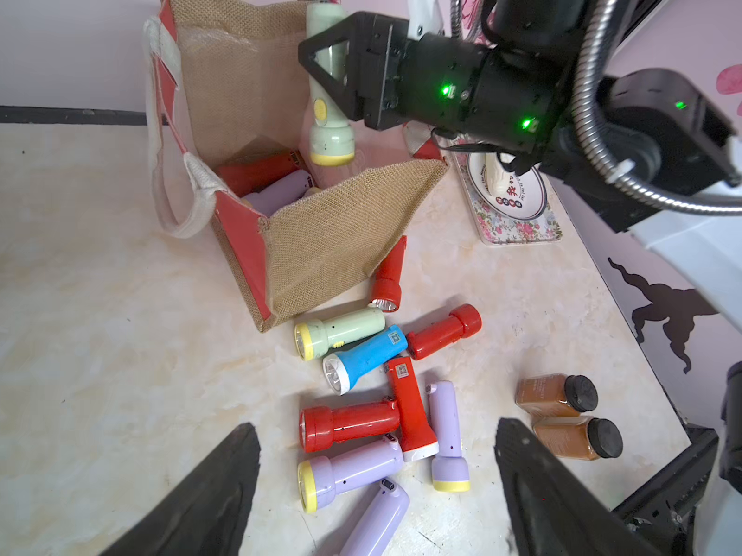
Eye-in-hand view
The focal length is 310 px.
In standard image coordinates, where y grows downward, which of the lilac flashlight at (450, 471) or the red flashlight at (462, 323) has the larger y value? -> The lilac flashlight.
Which direction, right or left, do you sweep the lilac flashlight at (450, 471) to get it farther from the gripper, as the camera sees it? -> Right.
With y measured upward from the image's bottom edge, which of the red flashlight at (462, 323) or the lilac flashlight at (450, 471) comes first when sorting by y descending? -> The red flashlight.
